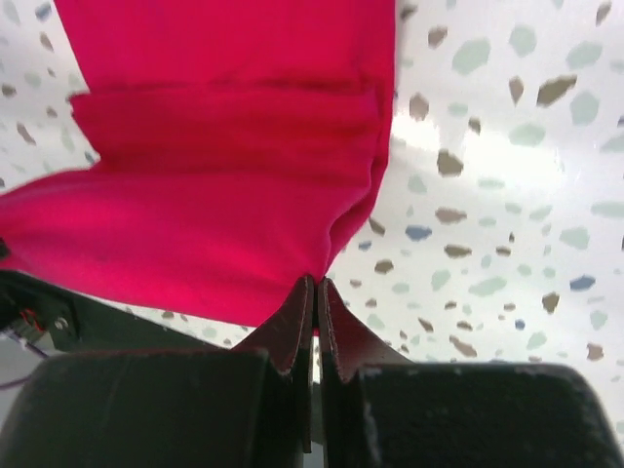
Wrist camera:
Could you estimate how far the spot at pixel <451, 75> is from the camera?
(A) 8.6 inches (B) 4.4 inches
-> (A) 8.6 inches
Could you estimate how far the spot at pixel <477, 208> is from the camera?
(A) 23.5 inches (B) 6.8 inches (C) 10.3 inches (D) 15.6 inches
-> (C) 10.3 inches
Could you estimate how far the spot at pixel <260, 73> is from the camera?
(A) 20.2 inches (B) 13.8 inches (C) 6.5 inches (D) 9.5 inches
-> (D) 9.5 inches
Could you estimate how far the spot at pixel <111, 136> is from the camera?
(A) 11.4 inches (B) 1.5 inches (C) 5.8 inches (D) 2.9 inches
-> (A) 11.4 inches
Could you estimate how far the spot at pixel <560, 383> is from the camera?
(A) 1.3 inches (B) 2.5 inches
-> (A) 1.3 inches
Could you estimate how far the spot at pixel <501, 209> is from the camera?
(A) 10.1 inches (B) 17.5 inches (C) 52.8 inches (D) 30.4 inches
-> (A) 10.1 inches
